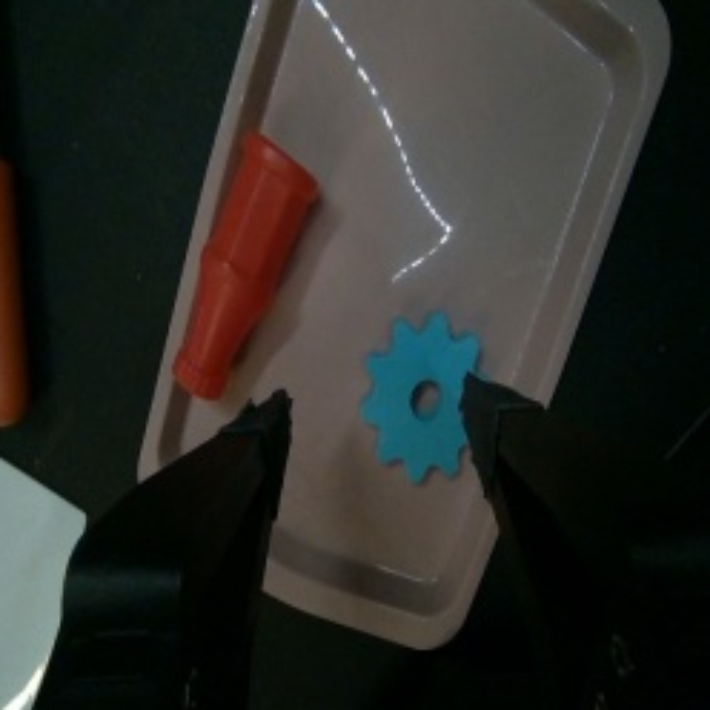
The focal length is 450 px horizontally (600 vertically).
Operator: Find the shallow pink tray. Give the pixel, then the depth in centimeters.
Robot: (556, 158), 17.9 centimetres
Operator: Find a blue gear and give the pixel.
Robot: (419, 396)
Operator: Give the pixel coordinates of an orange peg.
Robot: (244, 259)
